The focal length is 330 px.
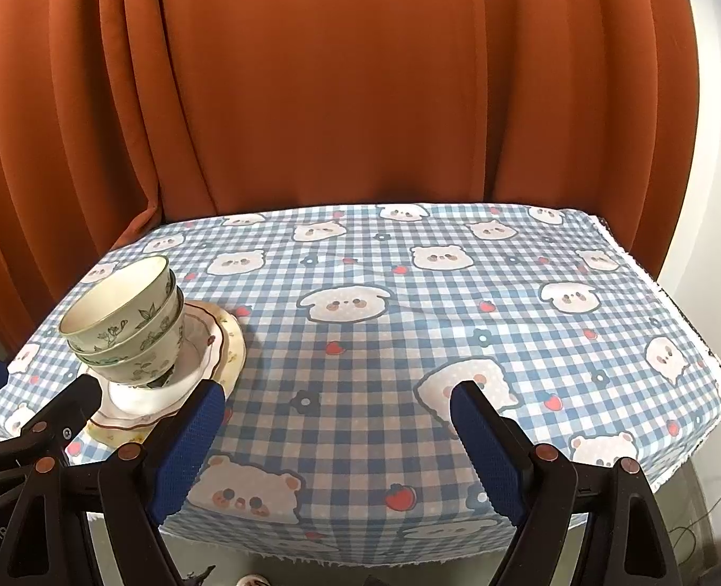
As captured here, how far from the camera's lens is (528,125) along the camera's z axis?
569 millimetres

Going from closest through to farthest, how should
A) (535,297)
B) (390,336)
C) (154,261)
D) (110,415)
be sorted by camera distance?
(110,415), (154,261), (390,336), (535,297)

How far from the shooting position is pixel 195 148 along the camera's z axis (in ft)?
1.898

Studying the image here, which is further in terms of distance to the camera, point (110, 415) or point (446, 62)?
point (446, 62)

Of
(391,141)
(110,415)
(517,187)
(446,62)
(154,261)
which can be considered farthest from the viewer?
(517,187)

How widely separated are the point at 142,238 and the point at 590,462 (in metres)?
0.879

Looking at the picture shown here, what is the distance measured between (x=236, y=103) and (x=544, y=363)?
0.671 metres

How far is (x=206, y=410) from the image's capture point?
97 mm

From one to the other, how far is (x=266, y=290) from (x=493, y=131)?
0.561 meters

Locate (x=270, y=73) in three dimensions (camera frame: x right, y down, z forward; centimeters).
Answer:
(-16.1, -41.6, 49.9)

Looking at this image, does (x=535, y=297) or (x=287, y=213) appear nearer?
(x=535, y=297)

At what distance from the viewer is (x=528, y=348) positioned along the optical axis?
34.9 cm

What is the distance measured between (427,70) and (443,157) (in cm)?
18.6

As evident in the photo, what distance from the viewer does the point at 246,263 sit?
516 mm

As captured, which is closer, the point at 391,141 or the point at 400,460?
the point at 400,460

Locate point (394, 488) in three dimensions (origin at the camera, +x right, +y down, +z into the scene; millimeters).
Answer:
(30, 157, 229)

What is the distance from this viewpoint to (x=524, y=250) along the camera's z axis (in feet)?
1.762

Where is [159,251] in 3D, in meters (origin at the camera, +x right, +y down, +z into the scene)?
(-0.409, -0.087, 0.572)

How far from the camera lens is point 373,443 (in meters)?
0.265

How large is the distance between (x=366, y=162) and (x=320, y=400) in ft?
1.628

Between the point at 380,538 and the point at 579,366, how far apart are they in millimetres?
288

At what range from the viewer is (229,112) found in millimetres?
539

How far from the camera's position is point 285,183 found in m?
0.651
